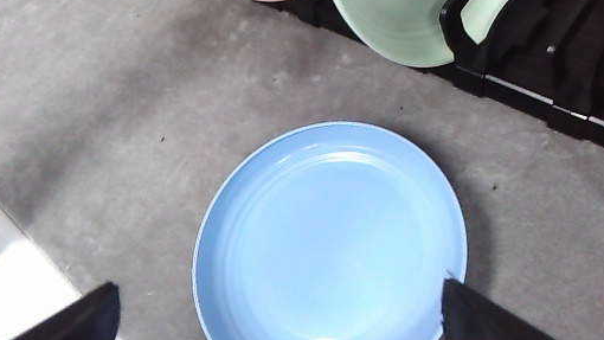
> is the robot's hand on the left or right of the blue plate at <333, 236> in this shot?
left
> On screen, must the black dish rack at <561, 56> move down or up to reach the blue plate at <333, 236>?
down
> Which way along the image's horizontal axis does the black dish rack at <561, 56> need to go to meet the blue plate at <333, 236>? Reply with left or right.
left
